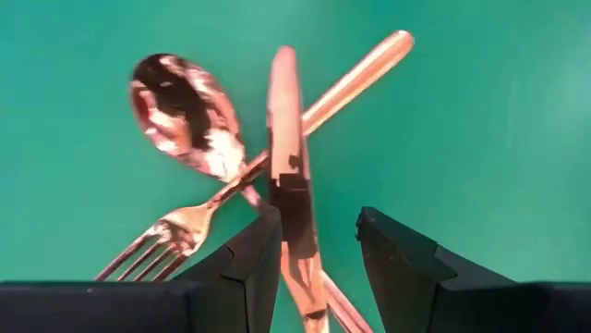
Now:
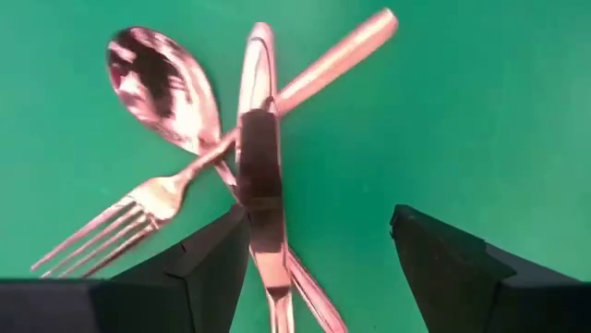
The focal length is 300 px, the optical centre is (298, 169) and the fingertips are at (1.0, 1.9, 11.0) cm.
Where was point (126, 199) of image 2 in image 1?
[152, 230]
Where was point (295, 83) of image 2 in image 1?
[319, 103]
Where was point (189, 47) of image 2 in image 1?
[214, 73]
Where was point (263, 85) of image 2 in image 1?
[289, 106]
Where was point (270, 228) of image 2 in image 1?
[304, 242]
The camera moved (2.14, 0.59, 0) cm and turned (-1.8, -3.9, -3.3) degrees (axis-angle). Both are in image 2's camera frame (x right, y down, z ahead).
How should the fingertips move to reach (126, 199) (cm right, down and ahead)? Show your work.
Same point in image 1: (152, 230)
Lens distortion: small
With the camera's turn undone = (152, 230) rotated by (1.8, 3.9, 3.3) degrees = (174, 211)
Shift in x = 174 − 126 = 48 px
Pixels from centre = 174 − 298 = -124 px
Depth = (focal length × move right − pixels from centre × move ahead) ÷ shift = (300 × 2.14 − (-124) × 0) ÷ 48 = (642 − 0) ÷ 48 = 642 ÷ 48 = 13.4 cm
Right of the camera = (x − centre x) × depth ÷ focal length = (126 − 298) × 13.4 ÷ 300 = -7.7 cm
Down from the camera = (y − centre y) × depth ÷ focal length = (199 − 169) × 13.4 ÷ 300 = 1.3 cm
Offset = (right, down, depth) − fingertips = (-7.7, 1.3, 13.4) − (1.0, 1.9, 11.0) = (-8.7, -0.6, 2.4) cm
Would closing now pinch that exact spot? no
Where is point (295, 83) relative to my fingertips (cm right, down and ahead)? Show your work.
Same point in image 1: (319, 103)
Lens distortion: small
With the camera's turn undone = (319, 103) rotated by (1.8, 3.9, 3.3) degrees = (344, 94)
Shift in x = 344 − 295 = 49 px
Pixels from centre = 344 − 298 = 46 px
Depth = (focal length × move right − pixels from centre × move ahead) ÷ shift = (300 × 2.14 − 46 × 0) ÷ 49 = (642 − 0) ÷ 49 = 642 ÷ 49 = 13.1 cm
Right of the camera = (x − centre x) × depth ÷ focal length = (295 − 298) × 13.1 ÷ 300 = -0.1 cm
Down from the camera = (y − centre y) × depth ÷ focal length = (83 − 169) × 13.1 ÷ 300 = -3.8 cm
Offset = (right, down, depth) − fingertips = (-0.1, -3.8, 13.1) − (1.0, 1.9, 11.0) = (-1.1, -5.7, 2.1) cm
Would closing now pinch that exact spot? no
